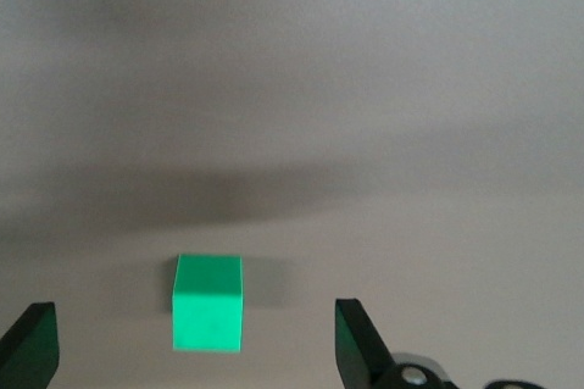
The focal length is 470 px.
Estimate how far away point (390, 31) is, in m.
0.215
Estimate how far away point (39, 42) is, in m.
0.219
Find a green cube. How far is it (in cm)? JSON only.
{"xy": [207, 299], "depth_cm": 23.1}
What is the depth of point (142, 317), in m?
0.277
